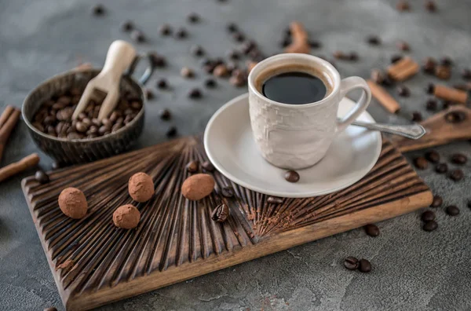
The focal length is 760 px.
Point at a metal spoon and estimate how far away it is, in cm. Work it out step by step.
Pixel: (395, 129)
Opposite edges: (352, 123), (426, 132)
Size in the image = √((426 − 352)² + (132 − 123)²) = 75 px
True size ≈ 6.0 cm
Distance = focal length × true size ÷ size in the image = 760 × 6.0 ÷ 75 = 60.8 cm
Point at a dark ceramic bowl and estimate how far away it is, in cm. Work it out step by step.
Pixel: (85, 144)
Opposite edges: (23, 118), (142, 121)
Size in the image = √((142 − 23)² + (121 − 118)²) = 119 px
True size ≈ 9.8 cm
Distance = focal length × true size ÷ size in the image = 760 × 9.8 ÷ 119 = 62.6 cm
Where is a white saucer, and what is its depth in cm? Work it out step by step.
Pixel: (268, 177)
Opposite edges: (204, 147), (375, 162)
Size in the image = √((375 − 204)² + (162 − 147)²) = 172 px
True size ≈ 13.4 cm
Distance = focal length × true size ÷ size in the image = 760 × 13.4 ÷ 172 = 59.2 cm
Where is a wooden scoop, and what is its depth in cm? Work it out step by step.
Pixel: (107, 79)
Opposite edges: (75, 118), (128, 43)
Size in the image = √((128 − 75)² + (118 − 43)²) = 92 px
True size ≈ 7.9 cm
Distance = focal length × true size ÷ size in the image = 760 × 7.9 ÷ 92 = 65.3 cm
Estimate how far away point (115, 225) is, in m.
0.560
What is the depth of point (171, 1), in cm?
86.0
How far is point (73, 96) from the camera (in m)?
0.659
